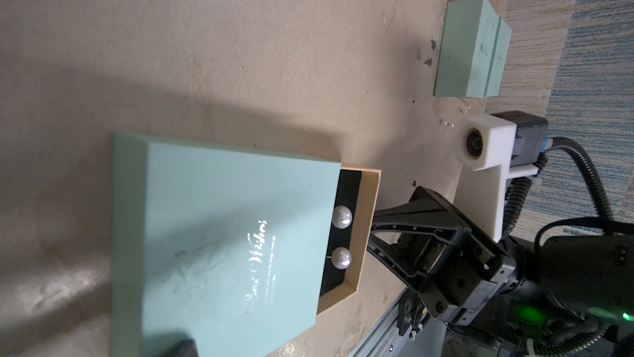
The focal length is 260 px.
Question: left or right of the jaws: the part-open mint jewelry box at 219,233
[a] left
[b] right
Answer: a

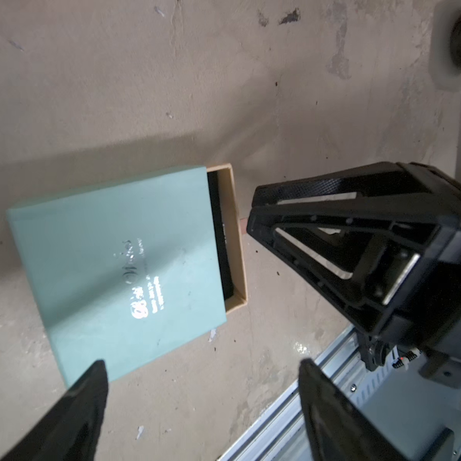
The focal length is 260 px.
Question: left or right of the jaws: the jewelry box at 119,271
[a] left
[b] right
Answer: a

